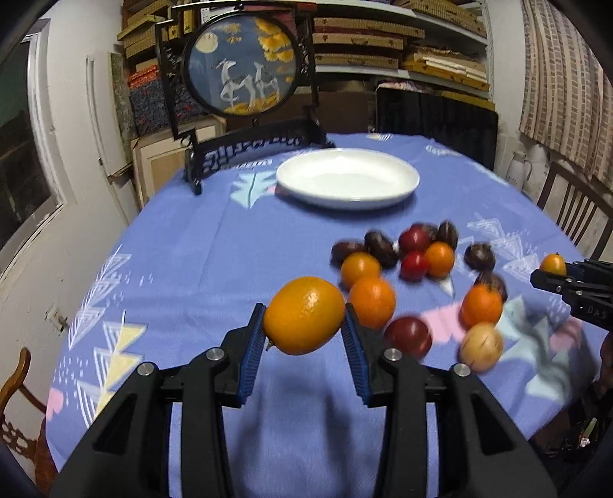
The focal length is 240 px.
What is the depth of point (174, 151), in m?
1.154
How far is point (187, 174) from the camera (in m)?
0.484
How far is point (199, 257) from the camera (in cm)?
28.7
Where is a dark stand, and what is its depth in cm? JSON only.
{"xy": [245, 77], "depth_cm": 43.7}
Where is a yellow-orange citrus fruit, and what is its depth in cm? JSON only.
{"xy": [304, 315], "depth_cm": 10.0}
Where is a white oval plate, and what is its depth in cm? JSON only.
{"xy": [347, 184], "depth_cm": 41.8}
